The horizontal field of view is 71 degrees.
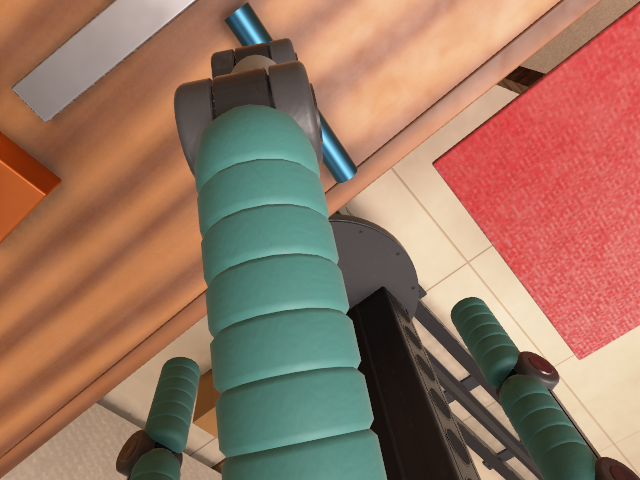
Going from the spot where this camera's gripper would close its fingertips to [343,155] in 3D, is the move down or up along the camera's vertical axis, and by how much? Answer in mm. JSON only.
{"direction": "up", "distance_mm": 76}

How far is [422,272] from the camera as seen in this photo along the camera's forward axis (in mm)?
1336

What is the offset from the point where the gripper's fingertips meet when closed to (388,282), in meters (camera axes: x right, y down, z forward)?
(0.161, 0.086, 0.857)

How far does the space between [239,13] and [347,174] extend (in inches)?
5.25

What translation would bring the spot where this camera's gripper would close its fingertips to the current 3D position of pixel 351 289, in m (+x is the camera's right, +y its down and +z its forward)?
(0.076, 0.101, 0.856)

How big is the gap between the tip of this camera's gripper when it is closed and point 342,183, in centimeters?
20.5

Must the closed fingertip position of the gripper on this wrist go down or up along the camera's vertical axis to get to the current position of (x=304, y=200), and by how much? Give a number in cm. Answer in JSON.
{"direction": "up", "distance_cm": 1.6}

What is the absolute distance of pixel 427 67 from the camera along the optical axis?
0.335 m

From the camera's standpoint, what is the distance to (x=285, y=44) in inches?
3.75

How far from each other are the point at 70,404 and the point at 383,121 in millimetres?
413

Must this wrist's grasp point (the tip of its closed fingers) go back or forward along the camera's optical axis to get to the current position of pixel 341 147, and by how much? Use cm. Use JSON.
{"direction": "forward", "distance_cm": 16.7}

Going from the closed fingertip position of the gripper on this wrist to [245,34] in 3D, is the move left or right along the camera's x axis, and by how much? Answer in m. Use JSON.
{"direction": "left", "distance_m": 0.044}

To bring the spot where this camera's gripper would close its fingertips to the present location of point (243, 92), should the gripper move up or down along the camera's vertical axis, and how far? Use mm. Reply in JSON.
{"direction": "up", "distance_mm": 31}

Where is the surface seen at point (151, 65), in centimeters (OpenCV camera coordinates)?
(-11.8, -12.2, 31.6)

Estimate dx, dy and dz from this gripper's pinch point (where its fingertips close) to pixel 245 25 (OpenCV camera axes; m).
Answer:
(-0.044, -0.150, 0.116)

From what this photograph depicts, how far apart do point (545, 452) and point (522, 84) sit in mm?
830

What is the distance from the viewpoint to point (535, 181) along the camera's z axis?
377mm

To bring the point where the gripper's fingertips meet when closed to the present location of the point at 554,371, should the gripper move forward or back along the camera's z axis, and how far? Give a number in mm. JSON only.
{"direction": "back", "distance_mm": 19}

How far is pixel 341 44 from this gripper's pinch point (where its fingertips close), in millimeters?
211

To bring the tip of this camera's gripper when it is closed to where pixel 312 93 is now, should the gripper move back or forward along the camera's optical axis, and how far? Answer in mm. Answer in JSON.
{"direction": "back", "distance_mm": 115}
